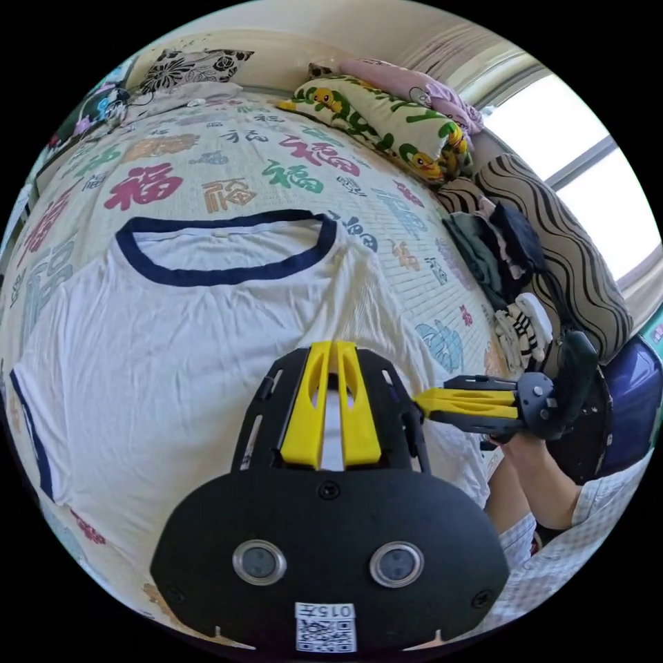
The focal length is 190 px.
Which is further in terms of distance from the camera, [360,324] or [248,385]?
[360,324]

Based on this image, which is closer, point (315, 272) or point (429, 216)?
point (315, 272)

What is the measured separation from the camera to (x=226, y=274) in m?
0.18

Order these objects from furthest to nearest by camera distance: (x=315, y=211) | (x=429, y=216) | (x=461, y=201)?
(x=461, y=201) > (x=429, y=216) > (x=315, y=211)

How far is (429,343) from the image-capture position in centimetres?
28.4

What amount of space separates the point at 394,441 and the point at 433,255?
0.47m

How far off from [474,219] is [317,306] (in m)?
0.73

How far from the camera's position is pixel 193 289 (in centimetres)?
16.1

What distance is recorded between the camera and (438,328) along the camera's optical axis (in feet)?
1.02

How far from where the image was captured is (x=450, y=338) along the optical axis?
1.048 feet

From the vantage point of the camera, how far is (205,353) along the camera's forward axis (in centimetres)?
15.1

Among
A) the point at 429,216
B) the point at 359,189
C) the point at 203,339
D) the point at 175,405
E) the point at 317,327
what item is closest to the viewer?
the point at 175,405

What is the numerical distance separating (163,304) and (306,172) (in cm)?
36.3

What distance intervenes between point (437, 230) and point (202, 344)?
681 millimetres

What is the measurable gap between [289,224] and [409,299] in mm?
213

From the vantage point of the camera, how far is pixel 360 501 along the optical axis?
0.139ft

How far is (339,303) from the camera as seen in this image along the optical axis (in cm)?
22.4

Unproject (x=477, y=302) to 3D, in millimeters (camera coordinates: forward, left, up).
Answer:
(459, -411, 102)

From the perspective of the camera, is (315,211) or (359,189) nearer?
(315,211)

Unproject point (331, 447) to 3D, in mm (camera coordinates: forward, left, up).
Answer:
(172, 1, -105)

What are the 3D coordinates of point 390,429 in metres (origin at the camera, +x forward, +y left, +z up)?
(0.068, -0.022, -0.035)

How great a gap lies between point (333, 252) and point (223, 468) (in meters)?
0.27

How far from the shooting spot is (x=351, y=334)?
218 mm
